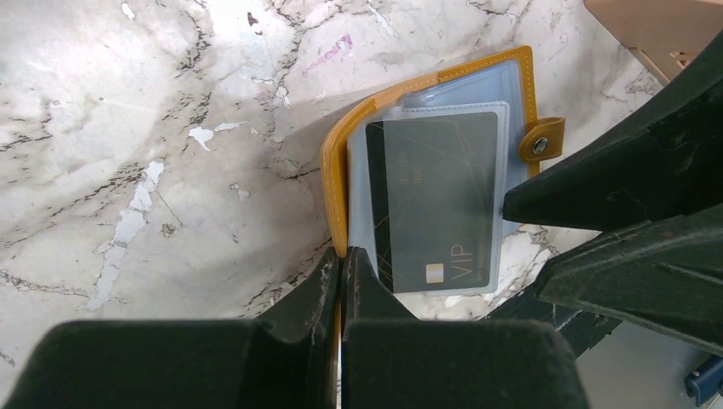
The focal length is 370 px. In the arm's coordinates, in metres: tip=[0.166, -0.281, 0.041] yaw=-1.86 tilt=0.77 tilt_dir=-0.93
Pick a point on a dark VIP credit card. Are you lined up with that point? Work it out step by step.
Dark VIP credit card: pixel (444, 196)
Where the gripper would land if lowered vertically: (317, 234)
Gap right in the picture ~ 0.044 m
Gap up in the picture ~ 0.020 m
Picture right, in the arm's axes = (cos(yaw), sin(yaw)) = (cos(-1.86), sin(-1.86)) = (-0.285, -0.958)
Picture up, in the arm's axes = (-sin(yaw), cos(yaw)) = (0.958, -0.285)
Move = gap right * picture right + gap up * picture up = 0.044 * (-0.285, -0.958) + 0.020 * (0.958, -0.285) = (0.007, -0.048) m
Goal = tip + move = (0.166, -0.281) + (0.007, -0.048) = (0.173, -0.329) m
Distance to move = sqrt(0.007**2 + (-0.048)**2) = 0.049 m
Lined up (within 0.02 m)? 0.049 >= 0.02, so no
